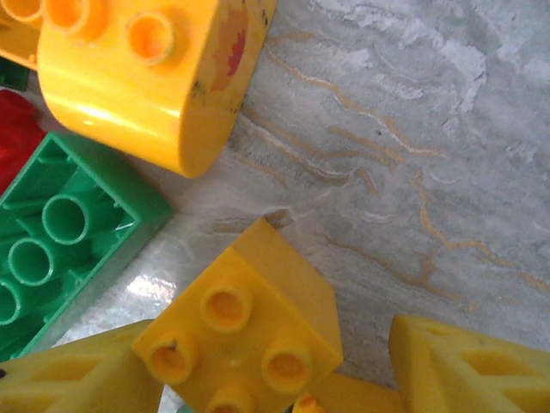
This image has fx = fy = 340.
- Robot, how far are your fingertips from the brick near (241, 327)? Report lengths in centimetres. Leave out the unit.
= 3.5
